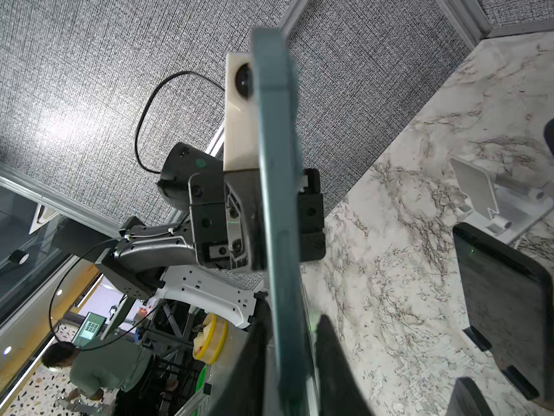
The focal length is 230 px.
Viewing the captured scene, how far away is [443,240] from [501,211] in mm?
86

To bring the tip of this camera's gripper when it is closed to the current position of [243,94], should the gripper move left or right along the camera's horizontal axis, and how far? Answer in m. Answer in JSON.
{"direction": "left", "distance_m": 0.023}

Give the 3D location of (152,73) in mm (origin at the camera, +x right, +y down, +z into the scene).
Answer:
(-319, -324, 592)

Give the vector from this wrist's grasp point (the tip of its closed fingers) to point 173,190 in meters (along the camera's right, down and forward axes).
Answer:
(-0.103, -0.064, 0.137)

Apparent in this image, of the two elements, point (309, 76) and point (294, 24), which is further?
point (309, 76)

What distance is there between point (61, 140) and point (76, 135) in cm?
5.0

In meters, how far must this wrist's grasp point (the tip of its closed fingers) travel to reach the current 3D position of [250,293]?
0.439

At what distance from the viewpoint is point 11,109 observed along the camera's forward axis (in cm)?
62.9

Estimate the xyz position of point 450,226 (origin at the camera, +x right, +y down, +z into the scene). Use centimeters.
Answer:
(29.3, 2.9, 38.6)

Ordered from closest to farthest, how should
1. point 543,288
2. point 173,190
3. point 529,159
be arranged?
point 543,288 → point 173,190 → point 529,159

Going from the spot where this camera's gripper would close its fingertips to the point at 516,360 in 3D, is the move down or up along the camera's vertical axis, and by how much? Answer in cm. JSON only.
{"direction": "down", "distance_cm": 8.3}

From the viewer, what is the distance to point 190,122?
65.1 centimetres

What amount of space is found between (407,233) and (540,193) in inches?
7.59

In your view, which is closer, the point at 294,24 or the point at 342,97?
the point at 294,24

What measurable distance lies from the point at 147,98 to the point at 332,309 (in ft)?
2.242

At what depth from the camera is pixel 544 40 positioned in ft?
1.293

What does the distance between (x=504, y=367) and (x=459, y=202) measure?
0.770ft

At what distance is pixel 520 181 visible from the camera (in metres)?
0.330

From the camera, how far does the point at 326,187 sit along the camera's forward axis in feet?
2.507

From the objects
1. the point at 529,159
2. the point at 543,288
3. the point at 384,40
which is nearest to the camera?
the point at 543,288

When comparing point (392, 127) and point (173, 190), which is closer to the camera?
point (173, 190)

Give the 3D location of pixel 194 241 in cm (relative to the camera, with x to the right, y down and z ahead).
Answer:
(-6.1, 2.3, 17.4)

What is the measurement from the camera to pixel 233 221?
154 millimetres

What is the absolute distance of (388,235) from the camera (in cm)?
48.9

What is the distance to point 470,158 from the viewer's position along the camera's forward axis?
0.411m

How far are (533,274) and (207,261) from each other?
21.6cm

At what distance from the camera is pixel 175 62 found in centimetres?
58.1
